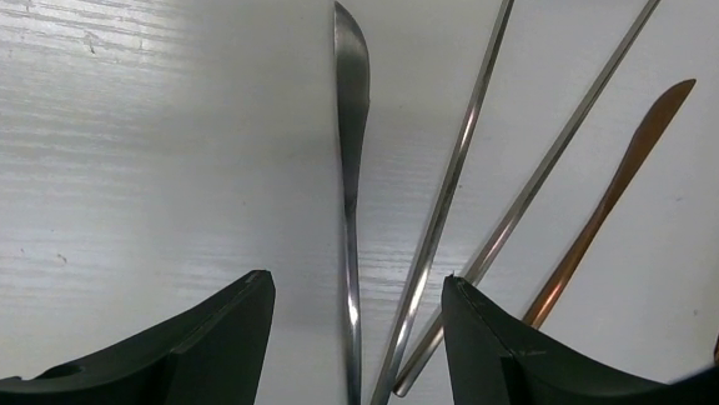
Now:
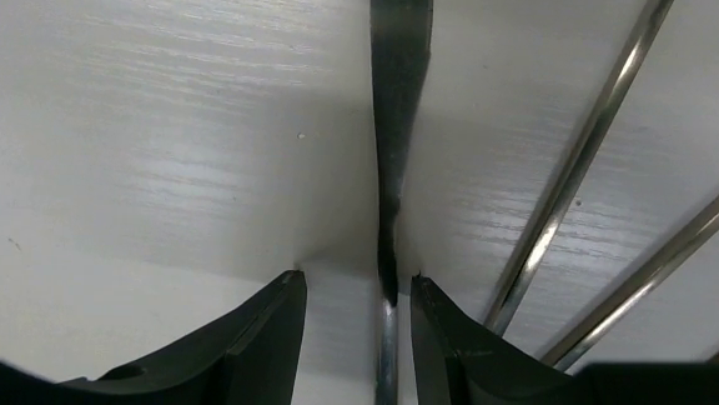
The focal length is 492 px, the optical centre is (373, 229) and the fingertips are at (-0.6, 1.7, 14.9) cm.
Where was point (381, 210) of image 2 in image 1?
[345, 205]
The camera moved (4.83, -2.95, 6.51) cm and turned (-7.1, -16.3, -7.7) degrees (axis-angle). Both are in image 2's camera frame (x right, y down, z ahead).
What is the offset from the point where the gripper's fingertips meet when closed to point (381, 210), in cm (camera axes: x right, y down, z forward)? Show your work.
In image 1: (345, 205)
Lens distortion: small
With the camera's turn undone = (345, 205) rotated by (7.1, 16.3, 7.7) degrees = (495, 148)
Disparity in x = 495 - 381 = 114 px
Pixels from centre = 495 - 373 = 122 px
Depth = (focal length × move right - pixels from centre × move ahead) / disparity = (492 × 4.83 - 122 × 6.51) / 114 = (2376.36 - 794.22) / 114 = 1582.14 / 114 = 13.9 cm
Right of the camera = (x - centre x) × depth / focal length = (381 - 373) × 13.9 / 492 = 0.2 cm
Down from the camera = (y - centre y) × depth / focal length = (210 - 229) × 13.9 / 492 = -0.5 cm
Offset = (right, down, depth) - fingertips = (0.2, -0.5, 13.9) - (-0.6, 1.7, 14.9) = (0.8, -2.2, -1.0) cm
Between the fingers? no
